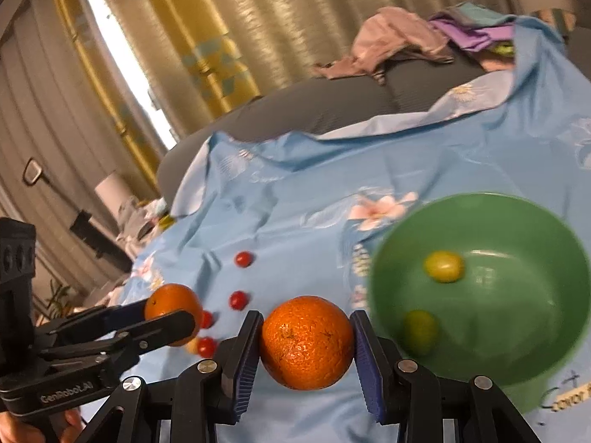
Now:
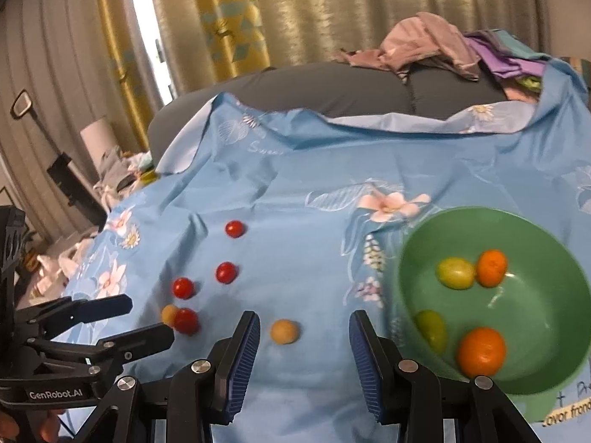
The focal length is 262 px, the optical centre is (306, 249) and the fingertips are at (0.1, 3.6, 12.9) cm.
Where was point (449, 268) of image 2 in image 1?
[436, 262]
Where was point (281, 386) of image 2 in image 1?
[288, 393]
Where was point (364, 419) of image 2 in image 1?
[359, 418]
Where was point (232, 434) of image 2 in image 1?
[248, 439]
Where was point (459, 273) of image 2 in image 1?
[446, 266]
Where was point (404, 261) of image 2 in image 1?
[381, 266]
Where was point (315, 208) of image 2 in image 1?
[311, 227]
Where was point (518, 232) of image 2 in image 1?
[501, 211]
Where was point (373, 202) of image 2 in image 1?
[362, 211]
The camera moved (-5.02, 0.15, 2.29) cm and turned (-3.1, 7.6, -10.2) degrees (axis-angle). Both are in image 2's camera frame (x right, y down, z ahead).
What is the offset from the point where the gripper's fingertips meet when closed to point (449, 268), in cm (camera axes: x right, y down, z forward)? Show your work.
Match in image 1: (436, 262)
Lens distortion: too large to triangulate
Depth ≈ 24.5 cm
Right of the camera ≈ 15.0 cm
Down from the camera ≈ 1.9 cm
From the fingertips = (right, down, depth) − fingertips = (15.0, 1.9, 24.5) − (0.1, 3.6, 12.9) = (14.9, -1.7, 11.6) cm
Between the fingers? no
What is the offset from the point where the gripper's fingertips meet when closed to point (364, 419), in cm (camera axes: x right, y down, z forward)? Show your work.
Match in image 1: (359, 418)
Lens distortion: too large to triangulate
Depth ≈ 16.4 cm
Right of the camera ≈ 4.3 cm
Down from the camera ≈ 12.8 cm
From the fingertips = (right, down, depth) − fingertips = (4.3, 12.8, 16.4) − (0.1, 3.6, 12.9) = (4.2, 9.2, 3.5) cm
Between the fingers? no
